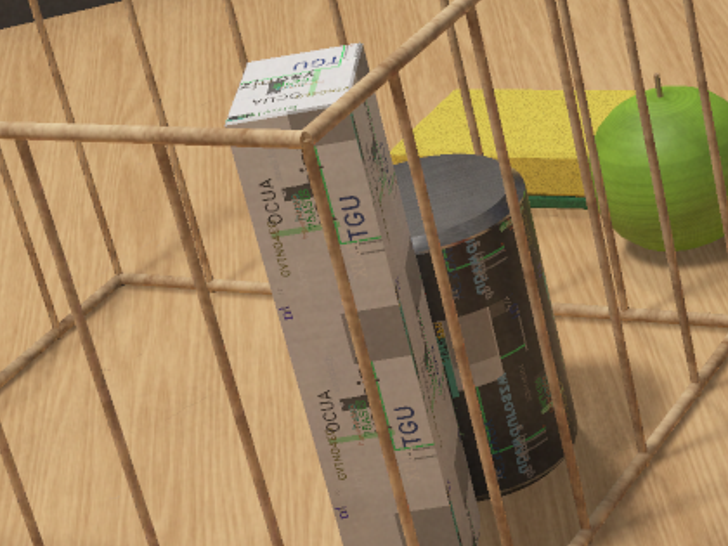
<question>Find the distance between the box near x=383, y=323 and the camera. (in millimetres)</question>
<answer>About 737 mm</answer>
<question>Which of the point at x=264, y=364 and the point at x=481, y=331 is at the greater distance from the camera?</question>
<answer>The point at x=264, y=364</answer>
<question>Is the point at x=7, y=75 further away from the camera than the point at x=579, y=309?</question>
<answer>Yes</answer>
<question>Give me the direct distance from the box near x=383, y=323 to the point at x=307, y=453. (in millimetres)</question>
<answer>About 173 mm</answer>
